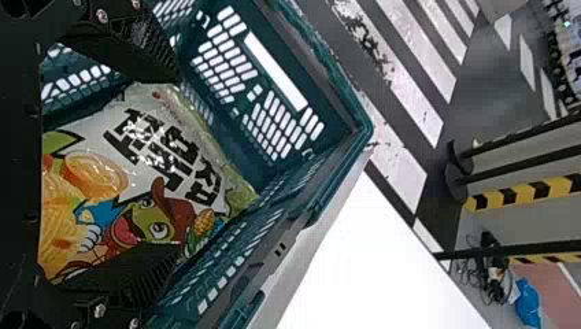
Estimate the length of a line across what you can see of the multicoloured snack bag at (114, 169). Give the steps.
Real span ≈ 11.2 cm
Endpoints: (86, 118), (155, 242)
Span in the image = sqrt((155 - 86)^2 + (242 - 118)^2) = 142 px
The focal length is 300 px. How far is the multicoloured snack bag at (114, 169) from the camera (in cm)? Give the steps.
Depth = focal length * real span / span in the image = 300 * 11.2 / 142 = 23.7 cm
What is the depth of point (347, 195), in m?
0.410
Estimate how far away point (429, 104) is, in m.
2.558
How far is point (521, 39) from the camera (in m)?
6.616
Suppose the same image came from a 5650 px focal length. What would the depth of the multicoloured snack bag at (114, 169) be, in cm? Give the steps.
Depth = focal length * real span / span in the image = 5650 * 11.2 / 142 = 445.6 cm
